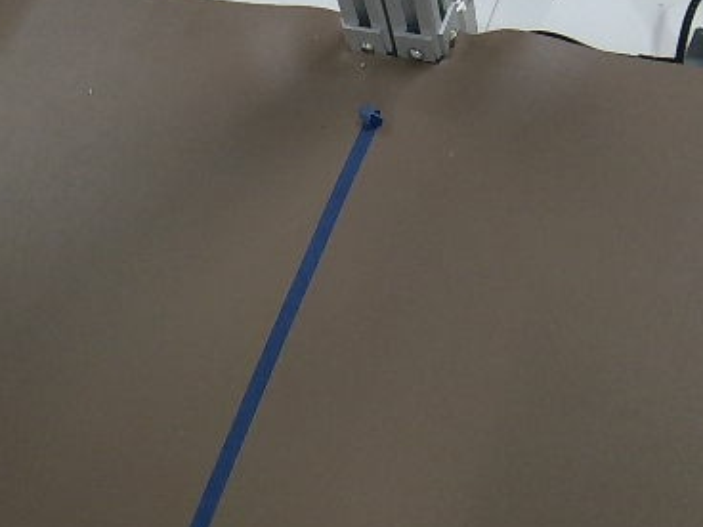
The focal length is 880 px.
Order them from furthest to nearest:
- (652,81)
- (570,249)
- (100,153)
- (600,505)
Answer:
(100,153)
(652,81)
(570,249)
(600,505)

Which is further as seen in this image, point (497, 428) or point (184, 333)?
point (184, 333)

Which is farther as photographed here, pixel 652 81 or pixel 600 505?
pixel 652 81

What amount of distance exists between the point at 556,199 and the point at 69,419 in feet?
0.988

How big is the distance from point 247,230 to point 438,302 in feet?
0.422

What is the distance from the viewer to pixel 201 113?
58.7 centimetres

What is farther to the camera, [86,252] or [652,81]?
[86,252]

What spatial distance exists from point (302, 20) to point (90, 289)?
0.230 metres

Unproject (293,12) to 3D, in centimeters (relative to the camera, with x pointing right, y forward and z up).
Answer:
(-4.0, 61.0, 17.1)

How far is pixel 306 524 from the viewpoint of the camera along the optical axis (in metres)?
0.440

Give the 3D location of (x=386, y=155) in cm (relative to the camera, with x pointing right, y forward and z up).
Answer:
(2.1, 53.6, 6.5)

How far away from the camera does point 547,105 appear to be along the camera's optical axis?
52.6 cm

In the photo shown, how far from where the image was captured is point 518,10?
704mm

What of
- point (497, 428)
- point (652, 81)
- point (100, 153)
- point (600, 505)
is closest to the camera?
point (600, 505)

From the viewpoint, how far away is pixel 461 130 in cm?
53.3

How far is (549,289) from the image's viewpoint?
0.471m

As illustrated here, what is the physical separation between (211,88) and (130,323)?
17.3 cm

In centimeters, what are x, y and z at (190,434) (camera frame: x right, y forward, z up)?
(-8.7, 47.8, -9.3)

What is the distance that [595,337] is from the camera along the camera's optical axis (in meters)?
0.452

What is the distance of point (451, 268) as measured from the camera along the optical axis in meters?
0.490

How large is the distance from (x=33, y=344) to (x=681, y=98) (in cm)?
40.6

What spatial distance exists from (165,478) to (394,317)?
0.150 metres

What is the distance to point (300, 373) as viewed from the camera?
1.577ft
